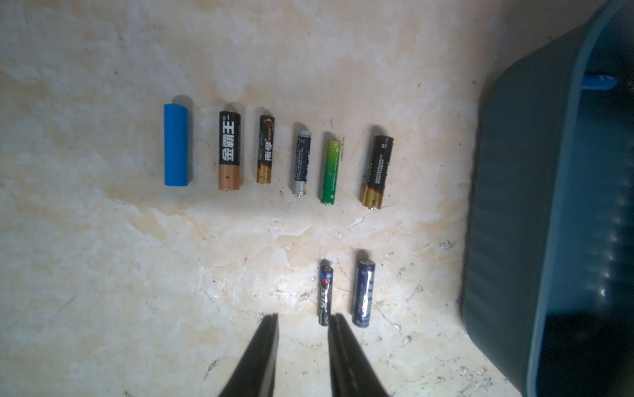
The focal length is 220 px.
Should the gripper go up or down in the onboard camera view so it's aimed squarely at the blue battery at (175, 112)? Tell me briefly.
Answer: Up, in the camera frame.
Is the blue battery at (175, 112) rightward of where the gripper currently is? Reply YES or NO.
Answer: NO
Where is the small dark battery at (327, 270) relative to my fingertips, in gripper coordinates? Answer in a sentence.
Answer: Move 1.3 cm to the right, 3.3 cm down and 6.4 cm forward.
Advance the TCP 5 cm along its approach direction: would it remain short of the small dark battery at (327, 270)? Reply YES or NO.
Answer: YES
